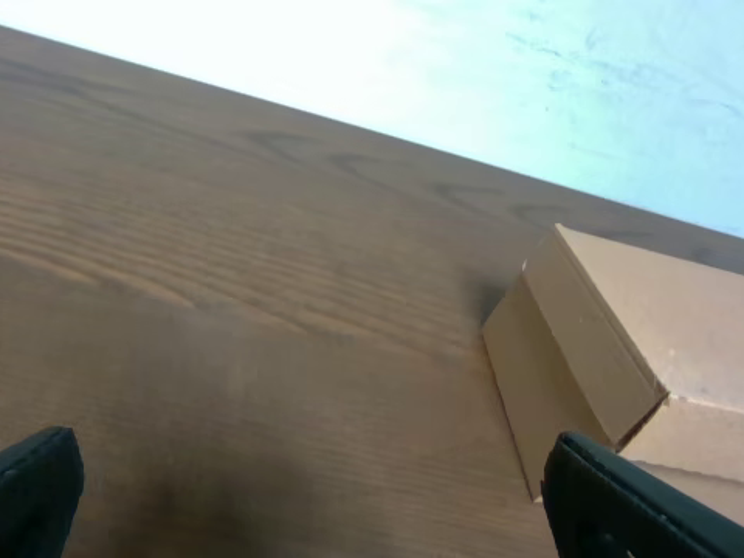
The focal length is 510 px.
Is the small brown cardboard box at (645, 341) still farther away than 90 millimetres along the line the tool tip is pointing?
1. Yes 2. No
Answer: 1.
The small brown cardboard box at (645, 341), left of the hand or right of it?
1. right 2. left
Answer: 1.
